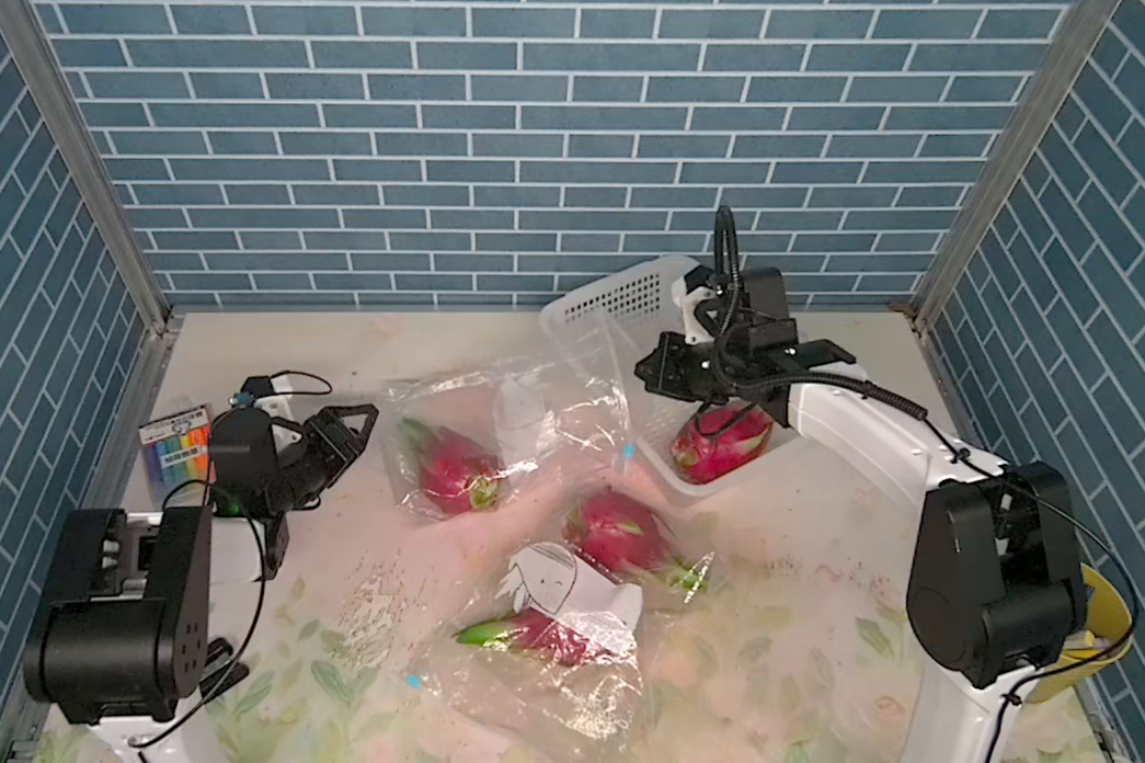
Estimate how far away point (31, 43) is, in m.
0.913
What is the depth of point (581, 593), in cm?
85.1
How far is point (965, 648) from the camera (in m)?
0.520
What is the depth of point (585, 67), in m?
0.963
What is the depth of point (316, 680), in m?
0.879
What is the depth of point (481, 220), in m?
1.140
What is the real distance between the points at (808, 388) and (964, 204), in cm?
65.0
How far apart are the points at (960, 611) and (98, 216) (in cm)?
109.5
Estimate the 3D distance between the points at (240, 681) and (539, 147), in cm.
73.0
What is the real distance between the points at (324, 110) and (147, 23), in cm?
21.4
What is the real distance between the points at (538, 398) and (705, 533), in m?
0.267
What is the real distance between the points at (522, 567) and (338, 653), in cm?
22.6
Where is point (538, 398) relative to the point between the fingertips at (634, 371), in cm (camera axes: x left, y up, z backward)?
11.2, -3.4, -7.3
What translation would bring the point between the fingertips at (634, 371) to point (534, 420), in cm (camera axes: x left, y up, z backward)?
11.8, -6.1, -5.7
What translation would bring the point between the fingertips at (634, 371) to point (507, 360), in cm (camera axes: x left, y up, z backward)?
15.1, 1.5, -6.1
